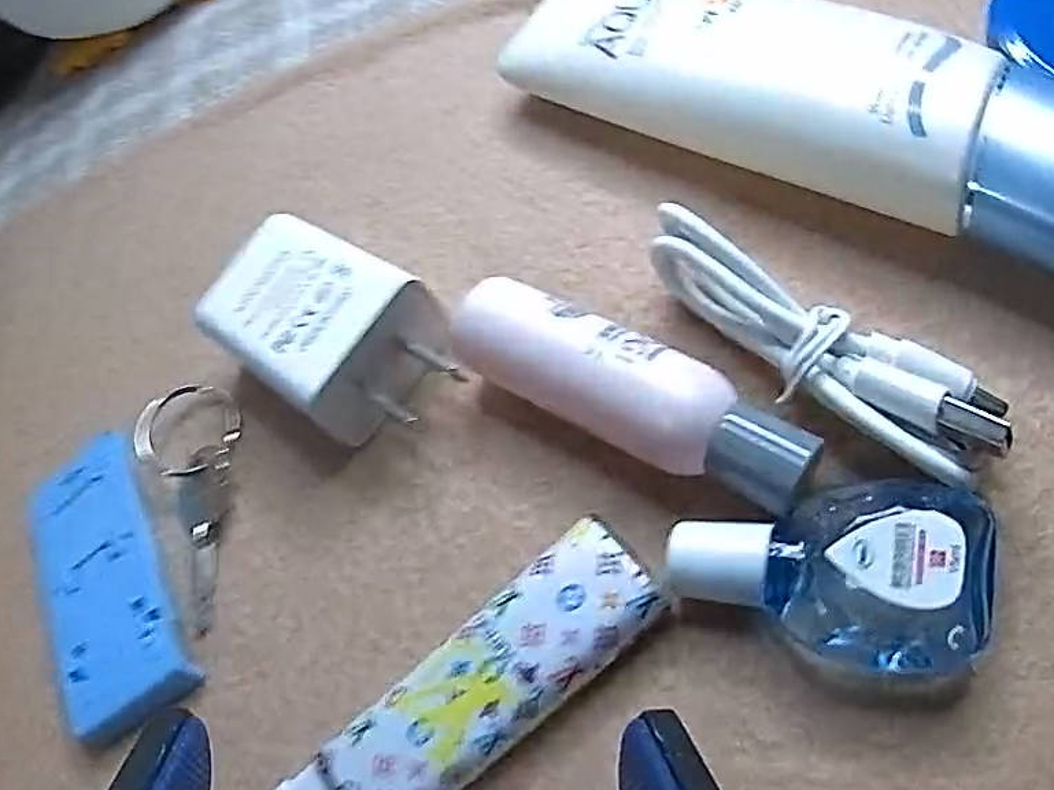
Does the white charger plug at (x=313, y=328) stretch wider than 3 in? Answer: Nope.
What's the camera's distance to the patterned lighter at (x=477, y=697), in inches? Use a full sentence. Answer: Looking through the camera, the patterned lighter at (x=477, y=697) is about 5.7 in away.
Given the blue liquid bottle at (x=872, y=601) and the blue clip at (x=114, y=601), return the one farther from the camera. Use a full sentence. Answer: When the blue liquid bottle at (x=872, y=601) and the blue clip at (x=114, y=601) are compared by camera distance, the farther is the blue clip.
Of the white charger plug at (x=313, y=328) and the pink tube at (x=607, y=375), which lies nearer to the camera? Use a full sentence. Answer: The nearer to the camera, of the white charger plug at (x=313, y=328) and the pink tube at (x=607, y=375), is the pink tube.
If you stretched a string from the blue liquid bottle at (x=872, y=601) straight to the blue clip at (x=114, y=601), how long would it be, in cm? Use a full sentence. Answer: The distance of the blue liquid bottle at (x=872, y=601) from the blue clip at (x=114, y=601) is about 16.3 cm.
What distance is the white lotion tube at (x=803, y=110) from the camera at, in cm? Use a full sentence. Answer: Relative to the camera, the white lotion tube at (x=803, y=110) sits at a depth of 13.8 cm.
